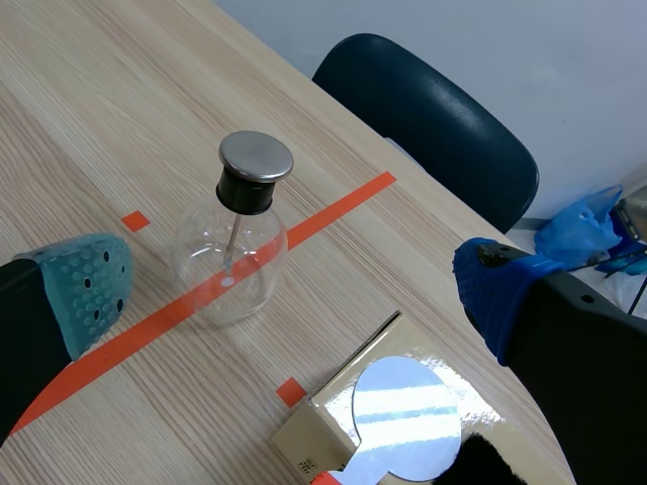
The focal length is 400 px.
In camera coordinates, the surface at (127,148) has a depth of 43.6 cm.
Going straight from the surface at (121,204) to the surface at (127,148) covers 8.5 cm.
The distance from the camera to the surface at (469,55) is 107.2 cm.
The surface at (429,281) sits 46.0 cm from the camera.
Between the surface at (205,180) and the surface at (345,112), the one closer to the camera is the surface at (205,180).
